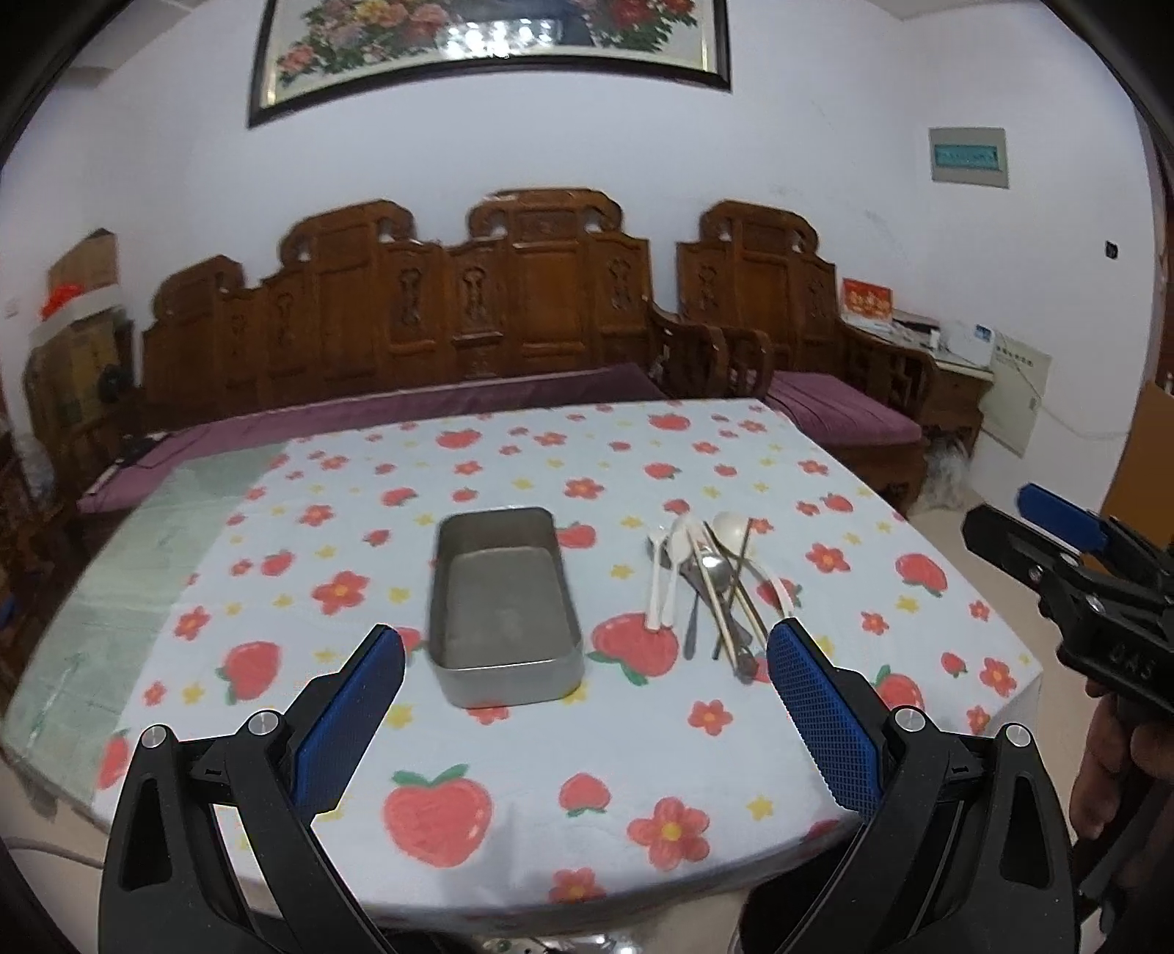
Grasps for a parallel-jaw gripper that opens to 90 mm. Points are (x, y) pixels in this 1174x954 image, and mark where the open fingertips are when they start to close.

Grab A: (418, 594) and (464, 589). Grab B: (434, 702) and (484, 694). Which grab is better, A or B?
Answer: A

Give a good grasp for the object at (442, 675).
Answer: [[420, 604], [459, 596]]

